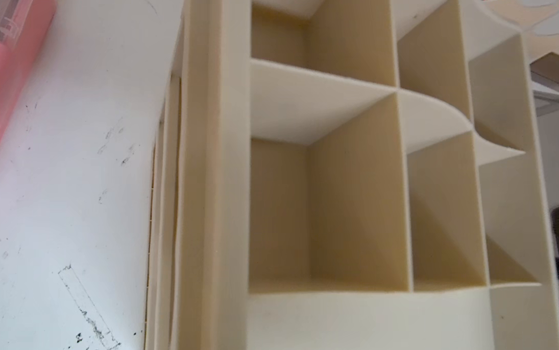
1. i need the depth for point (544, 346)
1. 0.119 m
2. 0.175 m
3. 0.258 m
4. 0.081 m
2
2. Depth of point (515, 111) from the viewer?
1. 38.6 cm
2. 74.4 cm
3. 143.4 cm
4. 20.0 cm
4
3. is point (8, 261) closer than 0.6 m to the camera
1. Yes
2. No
1
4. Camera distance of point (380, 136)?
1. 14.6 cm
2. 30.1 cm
1
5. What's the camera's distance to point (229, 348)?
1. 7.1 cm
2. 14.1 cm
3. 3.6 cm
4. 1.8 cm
1
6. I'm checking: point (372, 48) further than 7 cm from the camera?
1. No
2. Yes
2
